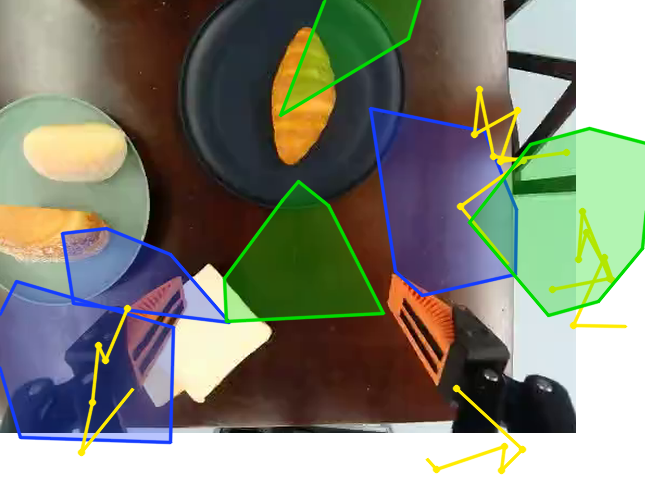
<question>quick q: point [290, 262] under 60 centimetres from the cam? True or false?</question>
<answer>true</answer>
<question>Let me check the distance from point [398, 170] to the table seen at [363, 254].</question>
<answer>approx. 10.8 centimetres</answer>
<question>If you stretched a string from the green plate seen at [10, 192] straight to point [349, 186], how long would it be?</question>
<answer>approx. 43.3 centimetres</answer>
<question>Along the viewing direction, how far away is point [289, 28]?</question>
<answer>approx. 31.1 centimetres</answer>
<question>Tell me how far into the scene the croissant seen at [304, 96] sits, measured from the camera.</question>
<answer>approx. 26.7 centimetres</answer>
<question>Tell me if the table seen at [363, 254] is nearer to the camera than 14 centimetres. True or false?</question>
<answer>false</answer>
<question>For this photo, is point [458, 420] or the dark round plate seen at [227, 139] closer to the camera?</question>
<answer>point [458, 420]</answer>
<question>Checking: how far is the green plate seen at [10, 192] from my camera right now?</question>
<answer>approx. 32.7 centimetres</answer>
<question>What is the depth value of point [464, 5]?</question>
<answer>approx. 30.5 centimetres</answer>
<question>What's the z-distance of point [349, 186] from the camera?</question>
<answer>approx. 30.1 centimetres</answer>
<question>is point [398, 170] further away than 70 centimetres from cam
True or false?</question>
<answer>false</answer>
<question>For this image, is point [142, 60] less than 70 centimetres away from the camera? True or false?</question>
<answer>true</answer>
